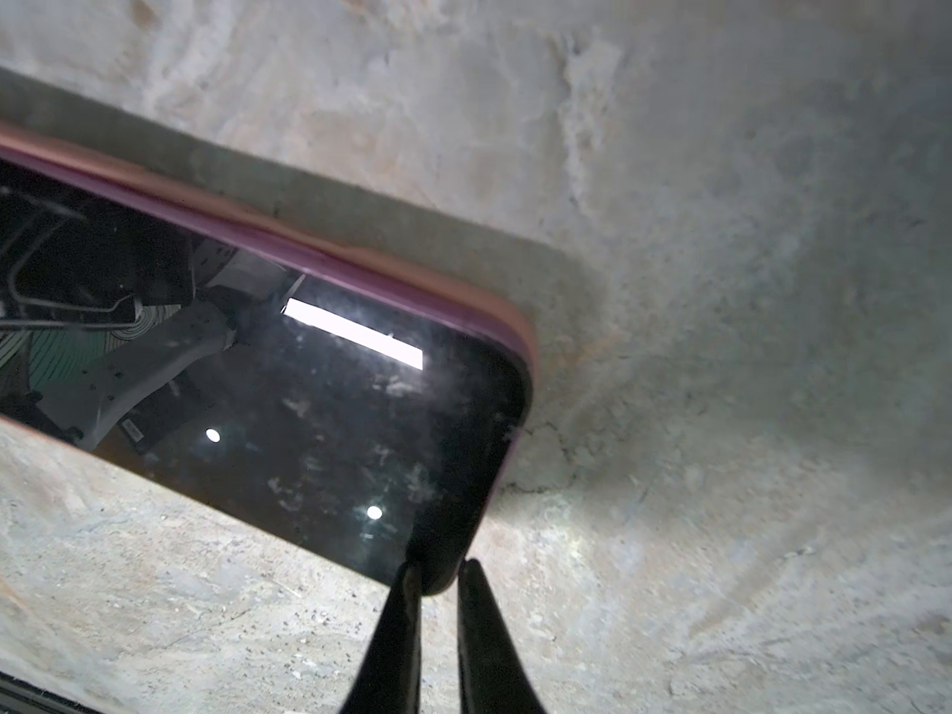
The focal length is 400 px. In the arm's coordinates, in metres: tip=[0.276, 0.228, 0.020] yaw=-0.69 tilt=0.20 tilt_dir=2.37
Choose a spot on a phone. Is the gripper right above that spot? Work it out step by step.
Phone: pixel (304, 380)
Where the gripper would land: (435, 567)
Error right in the picture ≈ -0.028 m
Error up in the picture ≈ 0.045 m
Picture right, in the arm's axes = (cos(yaw), sin(yaw)) = (cos(-0.69), sin(-0.69)) = (0.771, -0.637)
Picture up, in the arm's axes = (-sin(yaw), cos(yaw)) = (0.637, 0.771)
Move = error right · picture right + error up · picture up = -0.028 · (0.771, -0.637) + 0.045 · (0.637, 0.771) = (0.007, 0.053) m
New position = tip + move = (0.276, 0.228) + (0.007, 0.053) = (0.283, 0.281) m
Distance to move = √(0.007² + 0.053²) = 0.053 m
Lined up (within 0.02 m)? 0.053 ≥ 0.02, so no
